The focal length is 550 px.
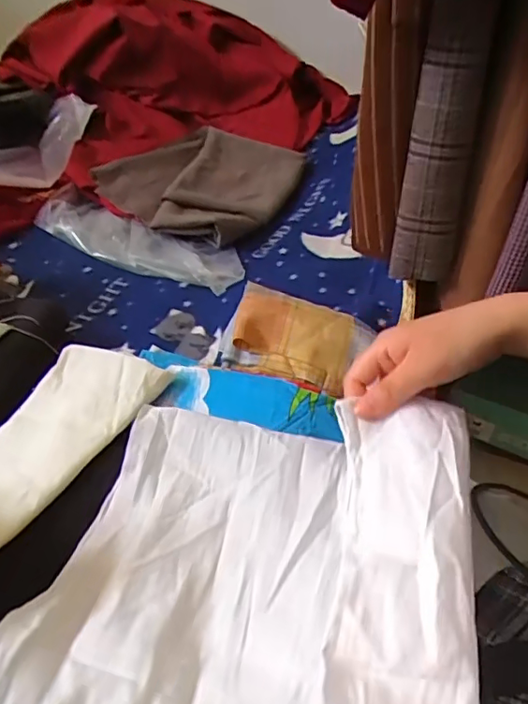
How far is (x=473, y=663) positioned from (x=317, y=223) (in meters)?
0.648

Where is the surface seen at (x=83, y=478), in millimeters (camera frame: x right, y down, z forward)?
(-153, 108, 468)

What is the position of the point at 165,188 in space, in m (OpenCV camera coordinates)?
(-0.148, -0.245, 0.827)

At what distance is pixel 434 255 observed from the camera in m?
0.606

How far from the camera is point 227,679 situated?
1.054ft

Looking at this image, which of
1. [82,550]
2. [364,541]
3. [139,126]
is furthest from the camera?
[139,126]

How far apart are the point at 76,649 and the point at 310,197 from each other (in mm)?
713

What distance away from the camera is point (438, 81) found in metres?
0.491

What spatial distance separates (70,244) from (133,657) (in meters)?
0.581

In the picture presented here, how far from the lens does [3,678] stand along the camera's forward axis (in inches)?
11.90

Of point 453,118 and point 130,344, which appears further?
point 130,344

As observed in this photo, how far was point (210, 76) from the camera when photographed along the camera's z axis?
1055 millimetres

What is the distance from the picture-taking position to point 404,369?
1.220 ft

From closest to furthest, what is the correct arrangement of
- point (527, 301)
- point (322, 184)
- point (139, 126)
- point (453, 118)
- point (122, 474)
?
point (527, 301) → point (122, 474) → point (453, 118) → point (322, 184) → point (139, 126)

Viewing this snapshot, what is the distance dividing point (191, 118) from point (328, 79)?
302mm

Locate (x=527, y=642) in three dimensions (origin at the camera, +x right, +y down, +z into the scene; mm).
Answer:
(167, 184, 349)

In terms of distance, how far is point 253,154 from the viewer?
3.157 feet

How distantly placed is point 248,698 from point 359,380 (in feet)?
0.680

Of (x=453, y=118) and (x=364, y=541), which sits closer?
(x=364, y=541)

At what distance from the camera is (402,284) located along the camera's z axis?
2.197 ft

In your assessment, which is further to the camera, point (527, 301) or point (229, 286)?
point (229, 286)

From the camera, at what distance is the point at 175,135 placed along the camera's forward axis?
972 millimetres

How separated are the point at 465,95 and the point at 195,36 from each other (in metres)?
0.658
